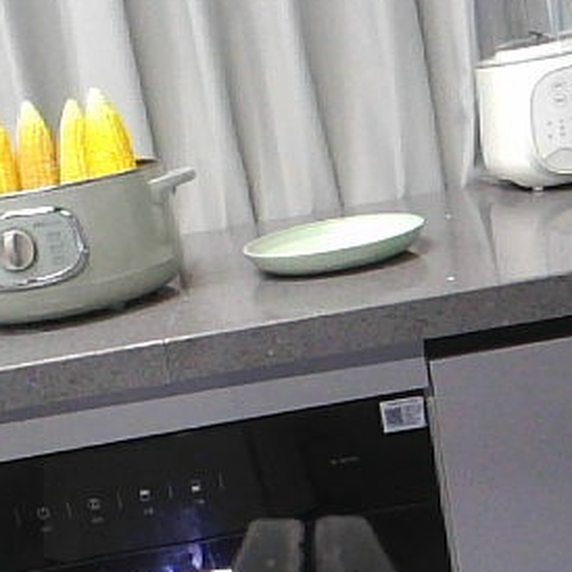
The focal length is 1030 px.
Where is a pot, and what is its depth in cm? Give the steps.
Location: (82, 245)
Endpoints: (52, 186), (75, 312)
Size in pixels = sqrt((75 - 52)^2 + (312 - 186)^2) = 128 px
True size ≈ 12.3 cm
Distance from the camera = focal length * true size / size in pixels = 1030 * 12.3 / 128 = 99.0 cm
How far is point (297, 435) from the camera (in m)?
0.946
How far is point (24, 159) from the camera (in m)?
1.150
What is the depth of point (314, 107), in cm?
147.9
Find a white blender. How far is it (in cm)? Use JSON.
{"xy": [564, 99], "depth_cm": 128.1}
